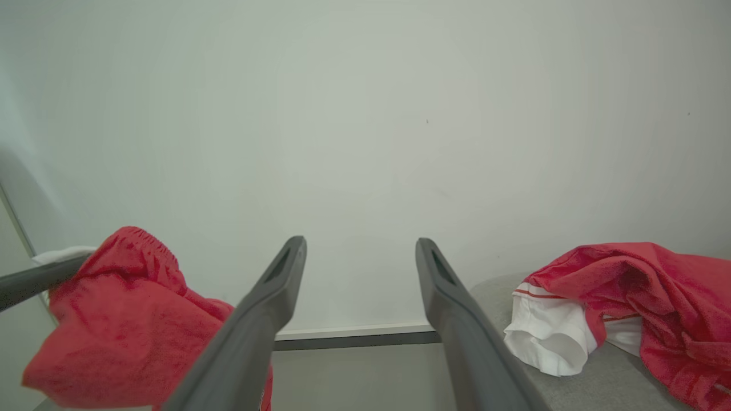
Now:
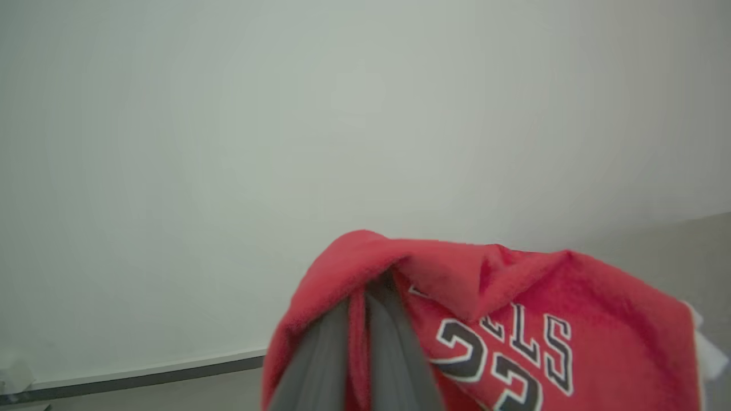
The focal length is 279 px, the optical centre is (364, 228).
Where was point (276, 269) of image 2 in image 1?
[353, 253]
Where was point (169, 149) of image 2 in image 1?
[261, 130]
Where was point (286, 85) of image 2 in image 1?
[378, 62]
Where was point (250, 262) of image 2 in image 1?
[329, 245]
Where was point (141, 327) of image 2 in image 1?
[227, 298]
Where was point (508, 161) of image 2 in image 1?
[628, 148]
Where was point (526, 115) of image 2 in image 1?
[657, 93]
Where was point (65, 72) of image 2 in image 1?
[170, 54]
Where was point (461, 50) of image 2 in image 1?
[582, 16]
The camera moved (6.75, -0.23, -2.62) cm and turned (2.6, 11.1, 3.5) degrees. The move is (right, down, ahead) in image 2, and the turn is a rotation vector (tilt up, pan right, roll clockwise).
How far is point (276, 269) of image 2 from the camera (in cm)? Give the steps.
In image 1: (353, 253)
Lens distortion: small
Corrected for the turn = (353, 253) rotated by (-2.6, -11.1, -3.5) degrees = (300, 269)
Parallax in x = 300 - 276 = 24 px
Pixels from centre = 300 - 364 = -64 px
Depth = (focal length * move right - pixels from centre * move ahead) / parallax = (279 * 6.75 - (-64) * (-2.62)) / 24 = (1883.25 - 167.68) / 24 = 1715.57 / 24 = 71.5 cm
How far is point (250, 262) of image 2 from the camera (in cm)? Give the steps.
In image 1: (329, 245)
Lens distortion: small
Corrected for the turn = (329, 245) rotated by (-2.6, -11.1, -3.5) degrees = (273, 263)
Parallax in x = 273 - 250 = 23 px
Pixels from centre = 273 - 364 = -91 px
Depth = (focal length * move right - pixels from centre * move ahead) / parallax = (279 * 6.75 - (-91) * (-2.62)) / 23 = (1883.25 - 238.42) / 23 = 1644.83 / 23 = 71.5 cm
